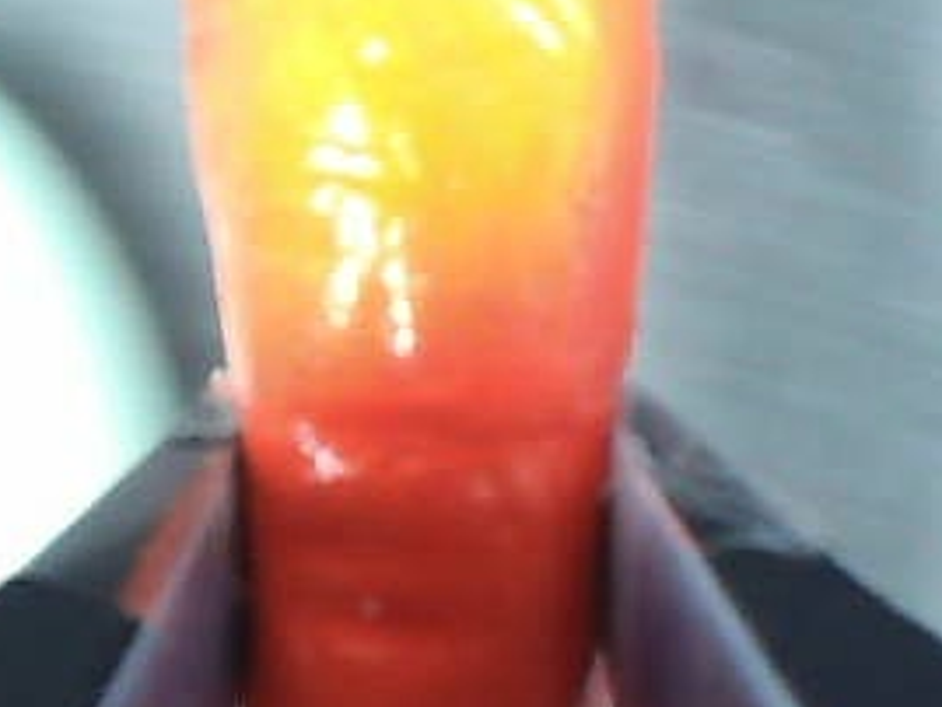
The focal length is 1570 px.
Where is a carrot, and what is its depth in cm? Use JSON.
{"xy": [418, 12], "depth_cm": 11.0}
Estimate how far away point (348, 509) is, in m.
0.114
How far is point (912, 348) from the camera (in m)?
0.212
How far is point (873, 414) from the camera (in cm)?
21.0
